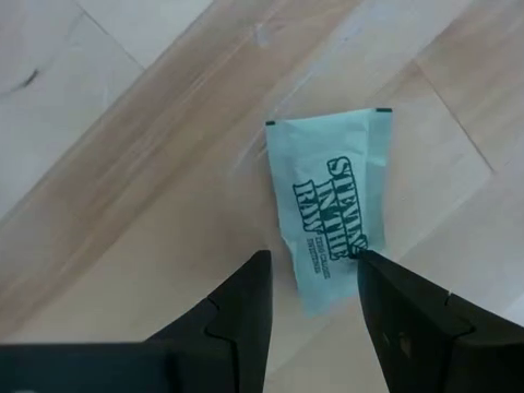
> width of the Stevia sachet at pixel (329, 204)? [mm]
The breadth of the Stevia sachet at pixel (329, 204) is about 32 mm.
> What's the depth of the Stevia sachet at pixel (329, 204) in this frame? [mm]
In camera coordinates, the Stevia sachet at pixel (329, 204) has a depth of 104 mm.
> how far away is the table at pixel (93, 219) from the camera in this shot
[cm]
The table at pixel (93, 219) is at a depth of 10.0 cm.
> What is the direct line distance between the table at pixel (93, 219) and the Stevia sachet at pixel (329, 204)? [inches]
In the real scene, the table at pixel (93, 219) and the Stevia sachet at pixel (329, 204) are separated by 2.7 in, point to point.
